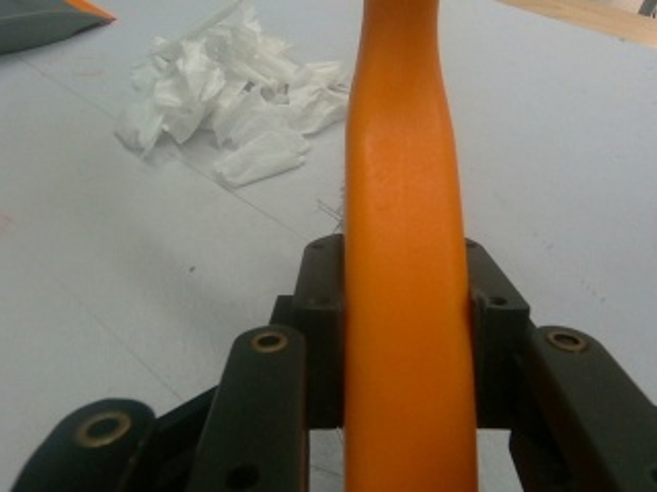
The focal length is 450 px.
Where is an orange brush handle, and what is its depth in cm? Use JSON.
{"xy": [409, 386], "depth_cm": 7.5}
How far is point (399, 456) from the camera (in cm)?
7.1
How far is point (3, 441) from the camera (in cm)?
17.0
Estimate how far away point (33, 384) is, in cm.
18.3
